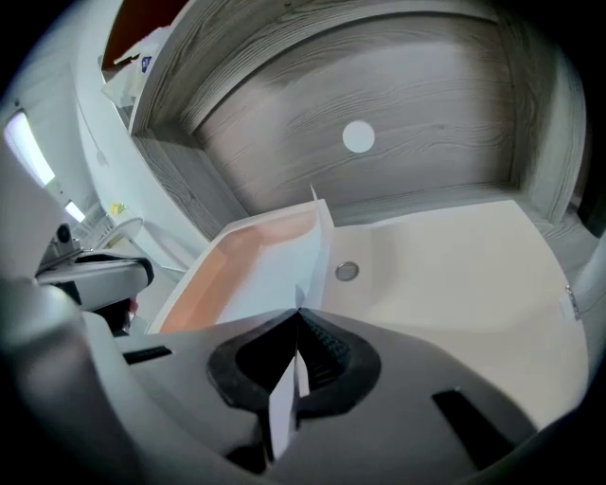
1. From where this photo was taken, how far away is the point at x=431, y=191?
Approx. 19.2 cm.
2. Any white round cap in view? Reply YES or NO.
YES.
